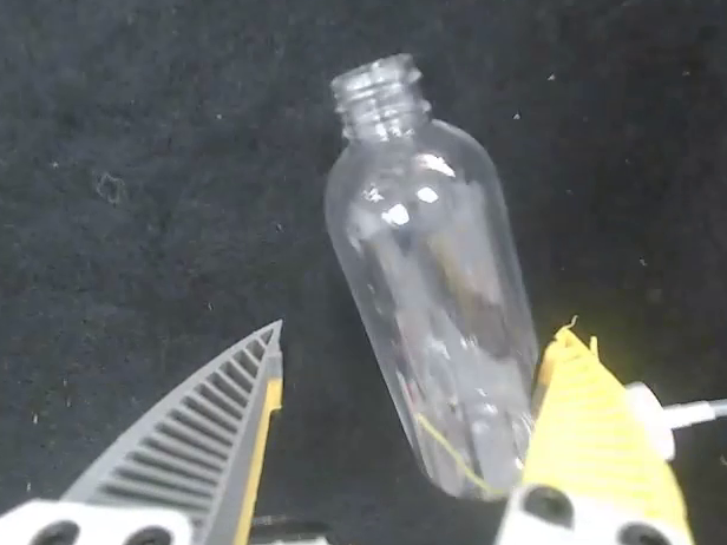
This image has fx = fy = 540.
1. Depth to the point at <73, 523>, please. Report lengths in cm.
7.0
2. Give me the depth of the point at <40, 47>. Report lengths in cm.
13.5
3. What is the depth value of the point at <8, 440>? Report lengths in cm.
18.5
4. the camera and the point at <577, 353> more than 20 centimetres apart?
No
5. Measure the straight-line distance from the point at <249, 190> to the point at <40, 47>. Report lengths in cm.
6.4
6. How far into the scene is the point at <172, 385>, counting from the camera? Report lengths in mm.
176
